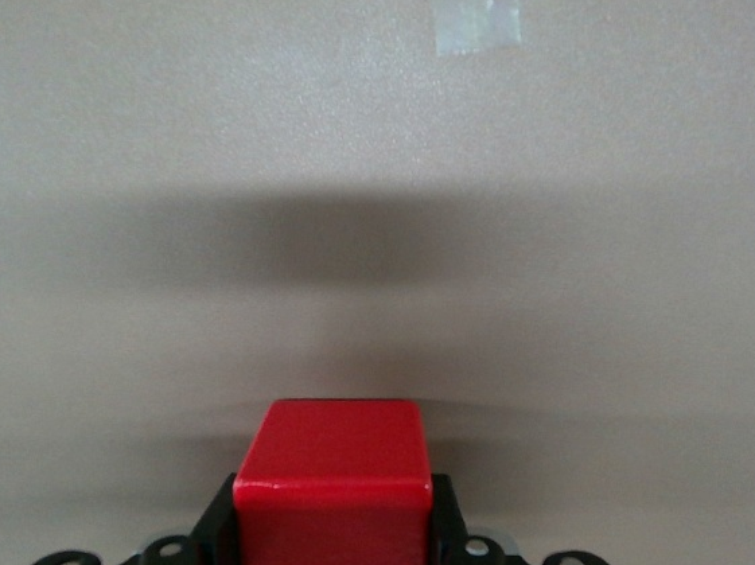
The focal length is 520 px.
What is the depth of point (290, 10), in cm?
14.2
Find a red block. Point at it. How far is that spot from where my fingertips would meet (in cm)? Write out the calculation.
Where the fingertips would meet: at (337, 501), depth ≈ 16.4 cm
Red block: at (334, 476), depth ≈ 12.8 cm
Forward = object depth − fingertip depth = 12.8 − 16.4 = -3.6 cm
Right of the fingertips ≈ 0.2 cm
Down from the fingertips ≈ -2.0 cm
Distance = √(forward² + right² + down²) = √((-3.6)² + 0.2² + (-2.0)²) = 4.1 cm
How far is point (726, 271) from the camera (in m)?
0.16
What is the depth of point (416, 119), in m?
0.15
